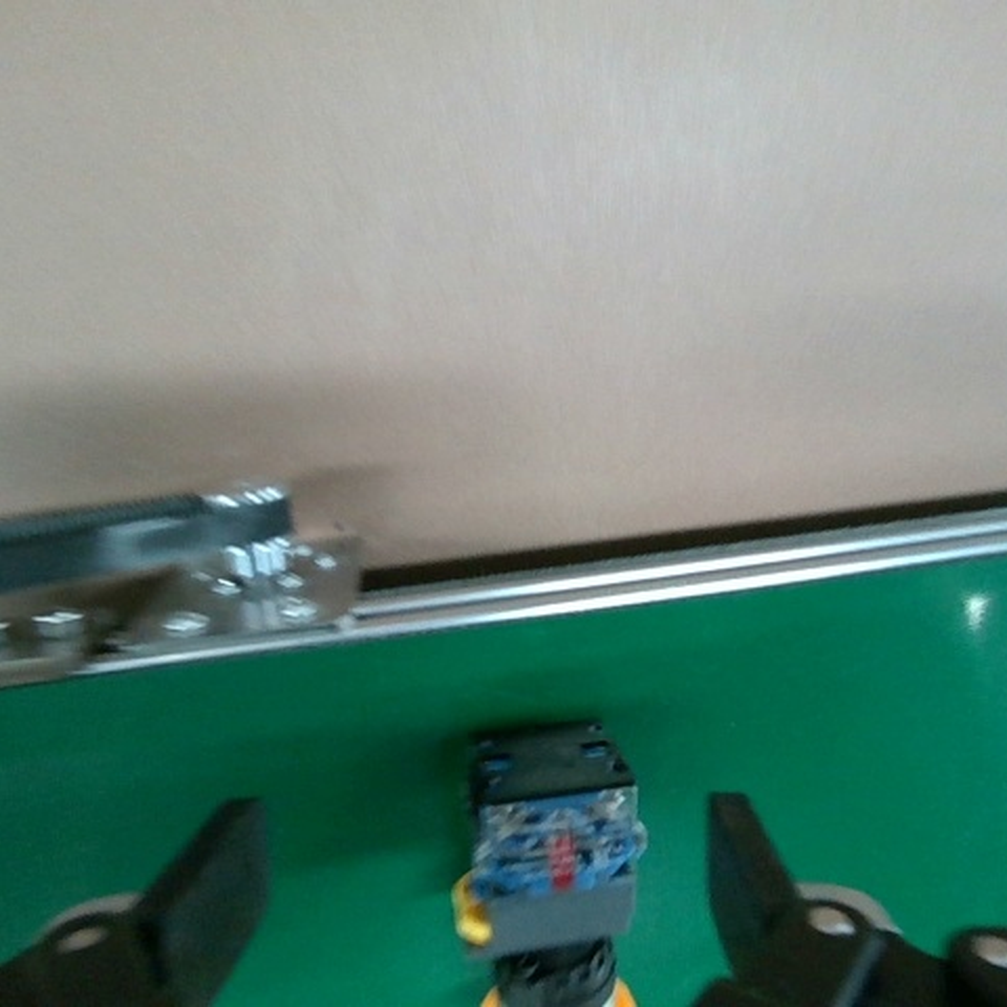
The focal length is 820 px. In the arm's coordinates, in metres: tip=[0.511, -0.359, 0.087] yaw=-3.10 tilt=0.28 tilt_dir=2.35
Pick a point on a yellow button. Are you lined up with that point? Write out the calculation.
Yellow button: at (473, 913)
Where the gripper would land: (480, 776)
Offset right in the image ≈ -0.003 m
Offset up in the image ≈ -0.031 m
Image right, in the arm's axes = (cos(yaw), sin(yaw)) = (cos(-3.10), sin(-3.10)) = (-0.999, -0.042)
Image up, in the arm's axes = (-sin(yaw), cos(yaw)) = (0.042, -0.999)
Move = offset right × image right + offset up × image up = -0.003 × (-0.999, -0.042) + (-0.031) × (0.042, -0.999) = (0.002, 0.031) m
Goal = tip + move = (0.511, -0.359) + (0.002, 0.031) = (0.513, -0.328) m
Distance to move = √(0.002² + 0.031²) = 0.031 m
Lined up (within 0.02 m)? 0.031 ≥ 0.02, so no
